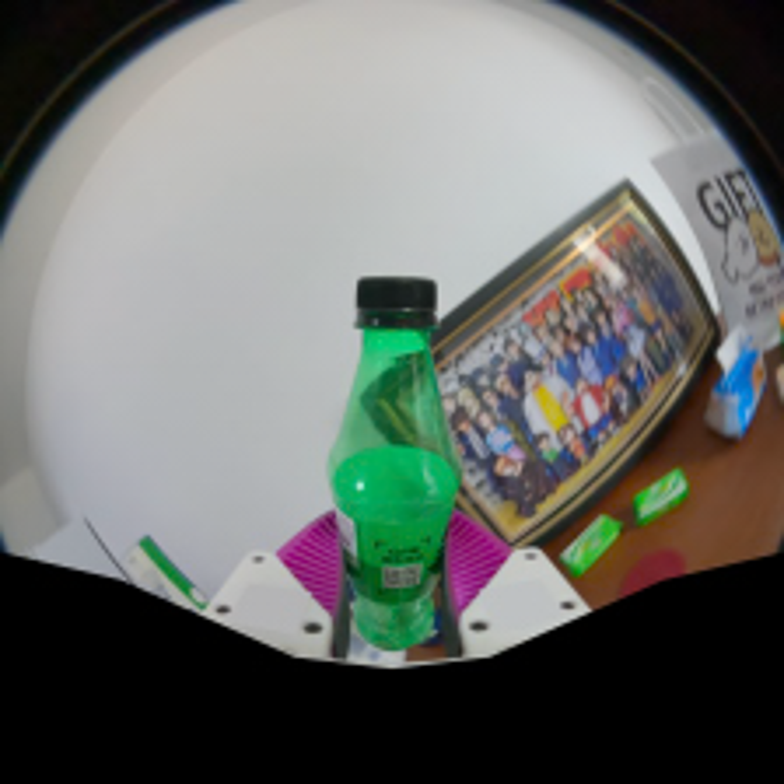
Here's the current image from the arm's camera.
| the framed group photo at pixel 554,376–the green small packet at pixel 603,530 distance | 22.3 cm. |
